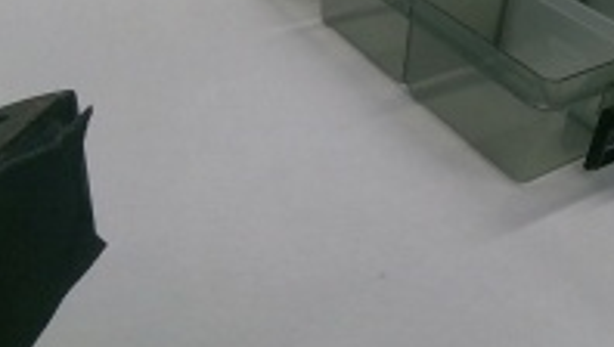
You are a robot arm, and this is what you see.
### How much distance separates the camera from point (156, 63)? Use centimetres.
26 centimetres

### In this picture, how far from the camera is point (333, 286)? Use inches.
7 inches

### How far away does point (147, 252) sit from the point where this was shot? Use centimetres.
19 centimetres

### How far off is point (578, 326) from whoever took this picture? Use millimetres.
170 millimetres

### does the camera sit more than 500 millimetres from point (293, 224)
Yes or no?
no

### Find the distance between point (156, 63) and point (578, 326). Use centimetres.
17 centimetres

